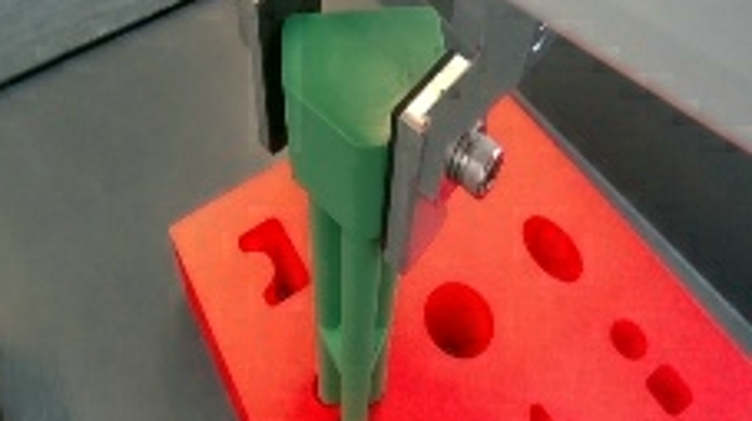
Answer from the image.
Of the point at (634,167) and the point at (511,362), the point at (634,167) is lower.
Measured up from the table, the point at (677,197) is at 0.9 inches.
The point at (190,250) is 1.9 inches above the table.
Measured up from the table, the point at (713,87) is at 9.3 inches.
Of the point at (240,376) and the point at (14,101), the point at (240,376) is higher.
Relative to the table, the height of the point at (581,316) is 1.9 inches.
